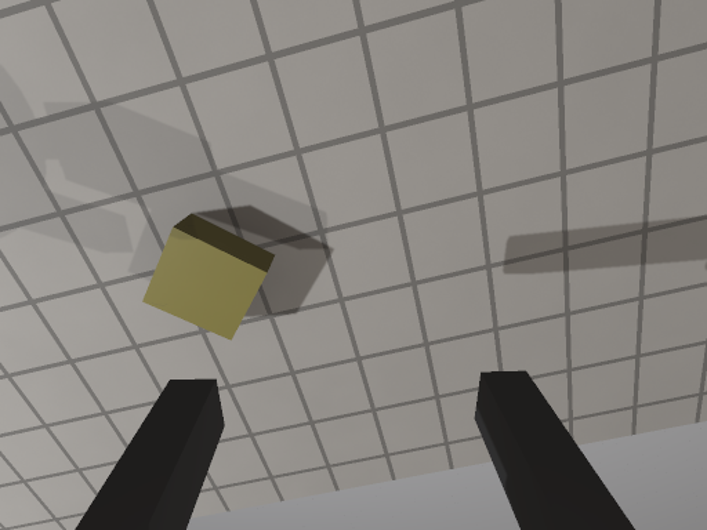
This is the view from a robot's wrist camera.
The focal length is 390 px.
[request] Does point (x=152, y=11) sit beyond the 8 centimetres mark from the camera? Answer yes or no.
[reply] yes
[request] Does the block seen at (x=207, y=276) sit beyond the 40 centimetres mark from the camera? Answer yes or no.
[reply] no
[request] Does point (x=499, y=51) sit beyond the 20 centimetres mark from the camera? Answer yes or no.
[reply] no
